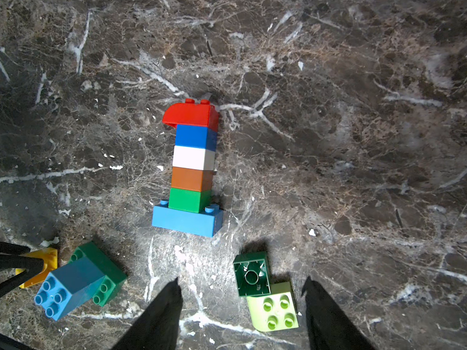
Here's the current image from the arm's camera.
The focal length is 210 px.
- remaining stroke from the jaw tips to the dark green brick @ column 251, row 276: 75 millimeters
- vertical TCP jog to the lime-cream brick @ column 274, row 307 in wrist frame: 108 millimeters down
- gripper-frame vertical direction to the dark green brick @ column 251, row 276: down
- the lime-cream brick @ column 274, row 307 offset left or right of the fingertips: 31 millimeters to the right
